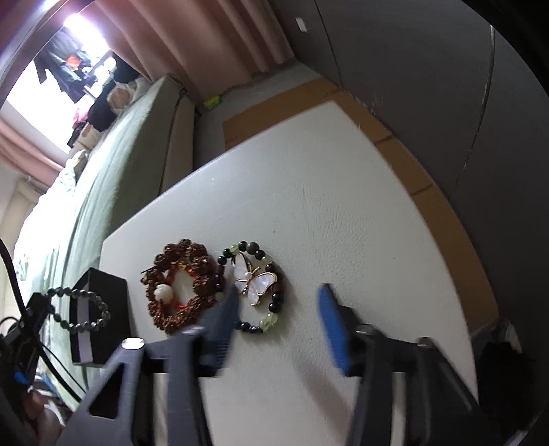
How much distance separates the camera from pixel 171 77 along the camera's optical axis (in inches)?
37.41

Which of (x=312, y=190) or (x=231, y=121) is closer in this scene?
(x=312, y=190)

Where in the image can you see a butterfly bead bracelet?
(255, 284)

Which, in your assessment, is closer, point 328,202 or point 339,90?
point 328,202

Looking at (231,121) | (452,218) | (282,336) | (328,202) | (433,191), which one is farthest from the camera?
(231,121)

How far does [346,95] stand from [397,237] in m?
0.98

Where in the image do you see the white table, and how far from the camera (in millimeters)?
[343,213], 142 millimeters

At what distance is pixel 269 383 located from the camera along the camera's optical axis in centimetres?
11.7

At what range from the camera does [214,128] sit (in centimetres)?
110.9

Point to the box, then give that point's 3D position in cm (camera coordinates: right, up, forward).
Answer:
(117,314), at (-18.6, -9.1, 18.2)

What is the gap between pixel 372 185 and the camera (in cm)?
13.9

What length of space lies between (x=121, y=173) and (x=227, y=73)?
3.641 feet

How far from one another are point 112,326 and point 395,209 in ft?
0.96

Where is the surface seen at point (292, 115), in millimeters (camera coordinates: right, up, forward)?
(72, 560, 873)

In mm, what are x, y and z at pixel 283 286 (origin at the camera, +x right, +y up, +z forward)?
(4, -34, 140)

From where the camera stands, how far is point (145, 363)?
0.184ft

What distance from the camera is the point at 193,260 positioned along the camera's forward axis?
0.526 ft

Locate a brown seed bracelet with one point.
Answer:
[181, 284]

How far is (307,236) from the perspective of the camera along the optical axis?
5.78 inches

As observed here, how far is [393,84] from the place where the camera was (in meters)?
0.44

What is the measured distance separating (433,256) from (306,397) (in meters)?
0.12
